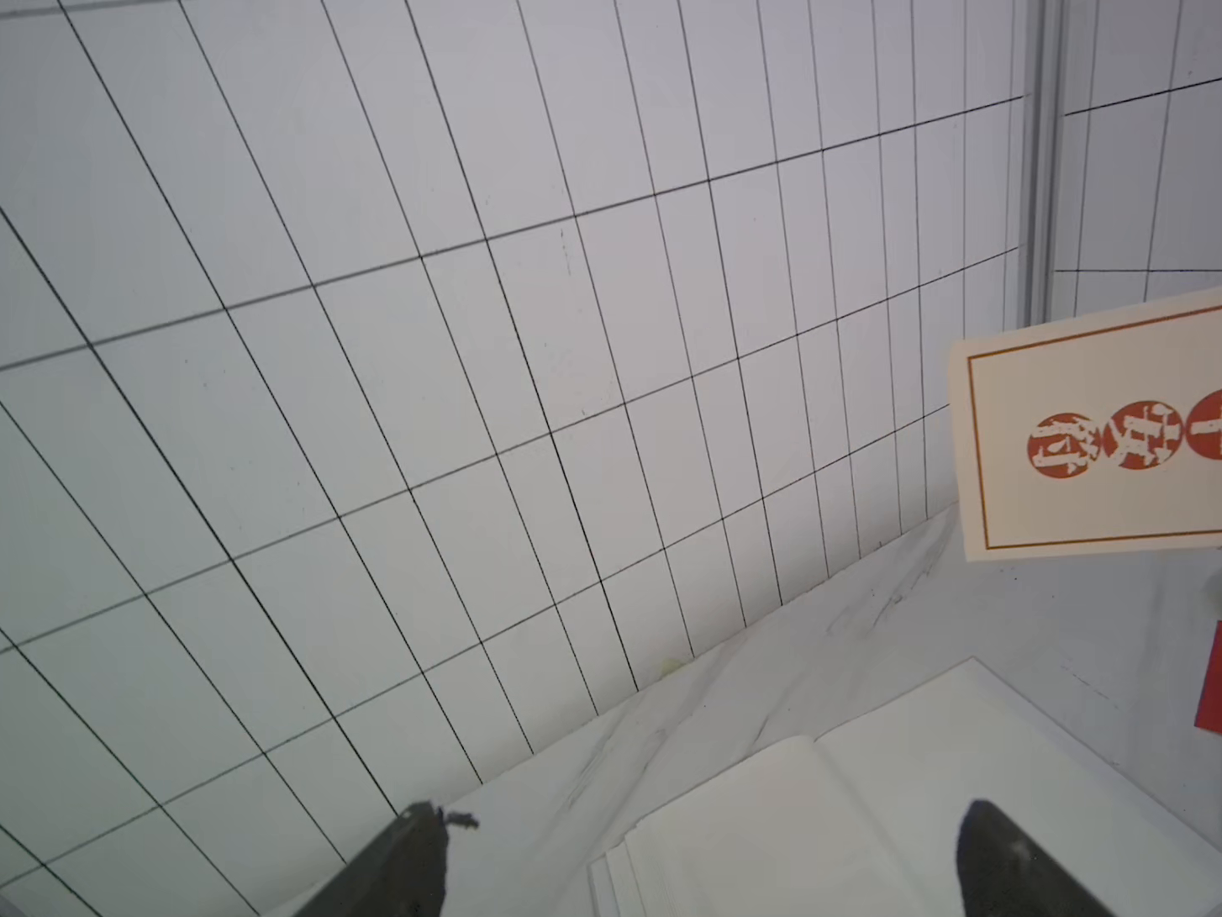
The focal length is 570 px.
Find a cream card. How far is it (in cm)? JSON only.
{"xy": [1106, 408], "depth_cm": 22.7}
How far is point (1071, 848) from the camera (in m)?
0.40
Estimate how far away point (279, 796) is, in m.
0.52
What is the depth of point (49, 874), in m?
0.45
